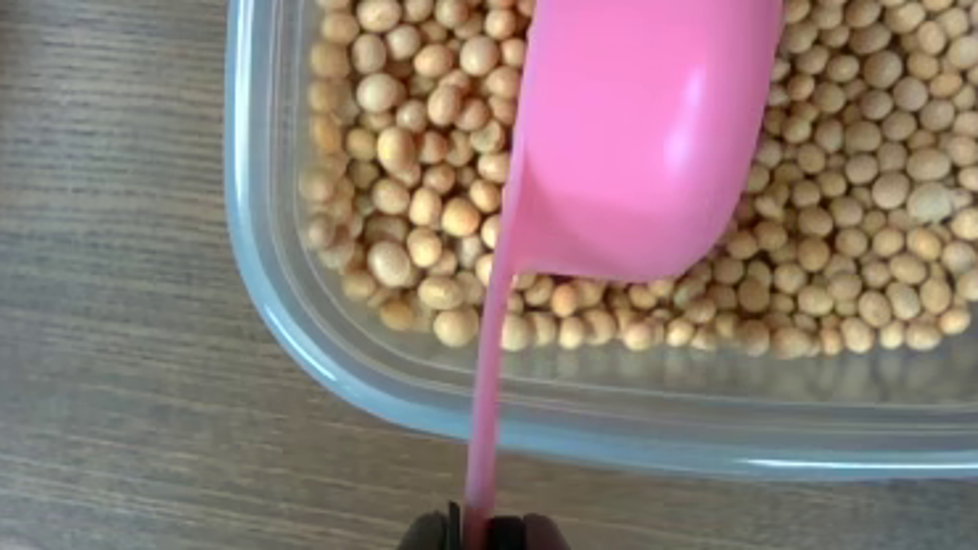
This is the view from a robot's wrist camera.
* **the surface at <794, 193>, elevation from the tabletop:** 2.8 centimeters
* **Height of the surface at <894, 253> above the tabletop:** 3.4 centimeters
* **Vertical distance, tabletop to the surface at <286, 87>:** 6.8 centimeters
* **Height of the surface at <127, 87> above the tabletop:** 0.0 centimeters
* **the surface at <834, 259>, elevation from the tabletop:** 3.2 centimeters
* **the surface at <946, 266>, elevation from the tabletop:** 3.4 centimeters
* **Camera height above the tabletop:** 20.8 centimeters
